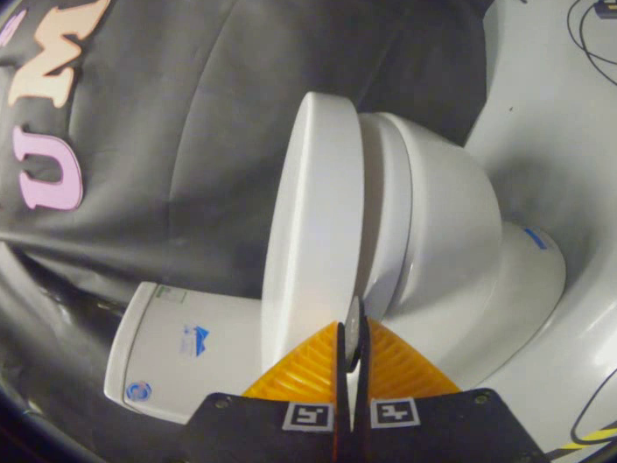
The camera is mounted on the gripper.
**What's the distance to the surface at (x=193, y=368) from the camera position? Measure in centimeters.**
I'd say 40.9 centimeters.

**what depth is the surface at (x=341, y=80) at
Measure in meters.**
Maybe 0.541 meters.

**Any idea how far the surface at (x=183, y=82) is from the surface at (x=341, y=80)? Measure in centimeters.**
It's about 36.4 centimeters.

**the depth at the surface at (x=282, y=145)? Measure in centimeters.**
About 64.1 centimeters.

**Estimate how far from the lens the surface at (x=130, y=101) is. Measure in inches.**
Roughly 21.3 inches from the viewpoint.

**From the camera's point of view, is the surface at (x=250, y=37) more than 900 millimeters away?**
no

